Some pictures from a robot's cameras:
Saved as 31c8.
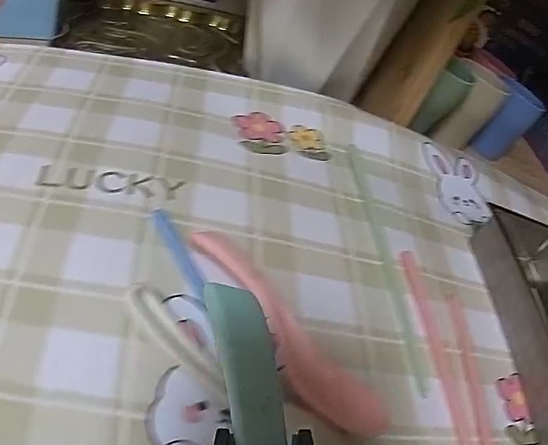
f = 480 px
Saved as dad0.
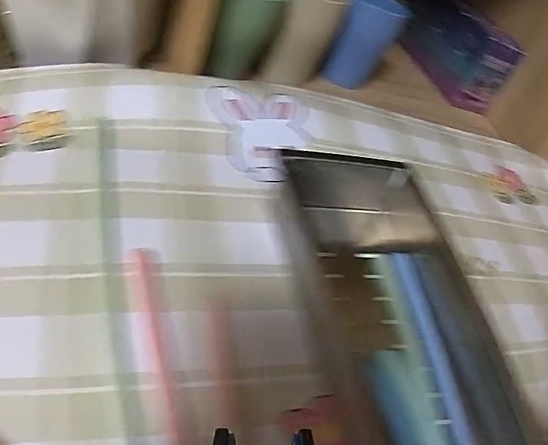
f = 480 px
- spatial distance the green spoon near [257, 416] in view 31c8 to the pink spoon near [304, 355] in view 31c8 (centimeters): 11
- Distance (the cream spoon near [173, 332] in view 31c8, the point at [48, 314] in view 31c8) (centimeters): 6
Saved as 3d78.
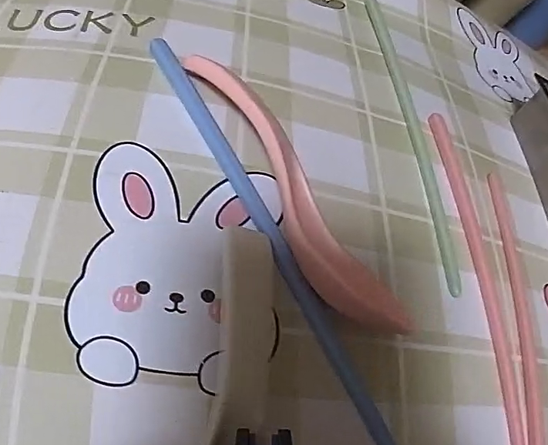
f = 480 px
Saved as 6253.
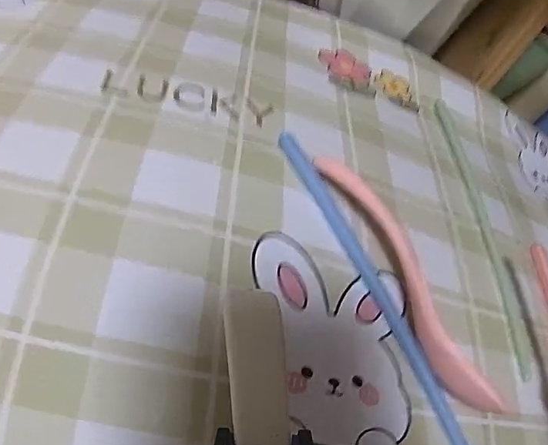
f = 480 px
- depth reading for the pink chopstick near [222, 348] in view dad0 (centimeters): 22
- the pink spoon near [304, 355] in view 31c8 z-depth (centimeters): 23
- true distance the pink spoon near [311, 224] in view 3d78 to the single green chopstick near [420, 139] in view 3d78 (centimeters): 9
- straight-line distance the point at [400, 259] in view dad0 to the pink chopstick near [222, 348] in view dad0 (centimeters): 13
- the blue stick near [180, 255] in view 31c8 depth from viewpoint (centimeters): 26
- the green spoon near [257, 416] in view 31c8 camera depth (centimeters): 12
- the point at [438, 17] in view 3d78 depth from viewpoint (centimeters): 33
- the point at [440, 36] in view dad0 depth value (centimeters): 59
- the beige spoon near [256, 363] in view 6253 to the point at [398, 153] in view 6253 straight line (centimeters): 20
